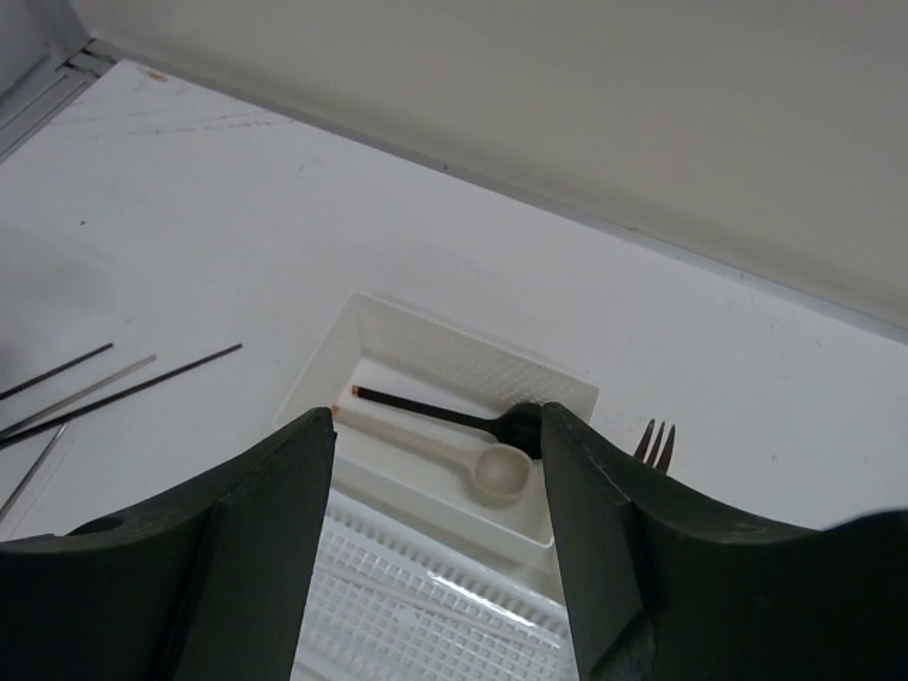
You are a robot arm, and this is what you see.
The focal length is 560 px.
Quick check: fingertips to the beige spoon @ (500, 468), along the approach axis, how far?
Options: 11.5 inches | 5.4 inches
5.4 inches
After going 20 inches forward, am I still short of the white square box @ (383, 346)?
Options: No | Yes
No
How far is the beige spoon @ (500, 468) laterally from where the fingertips are?
Options: 1.6 inches to the right | 1.6 inches to the left
1.6 inches to the right
Are my finger tips less than 25 inches off from the small metal fork?
Options: No | Yes
Yes
Could you estimate how far the black spoon @ (518, 426) is from the fingertips of the gripper?
Options: 7.3 inches | 12.0 inches | 19.8 inches
12.0 inches
What's the lateral misalignment of the white square box relative to the jaws?
Options: 2.1 inches to the right | 2.1 inches to the left
2.1 inches to the left
